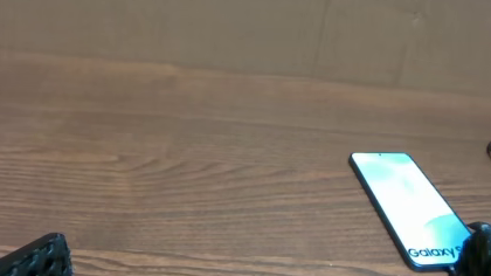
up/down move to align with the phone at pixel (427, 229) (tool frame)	167mm down.
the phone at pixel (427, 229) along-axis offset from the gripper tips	193mm.
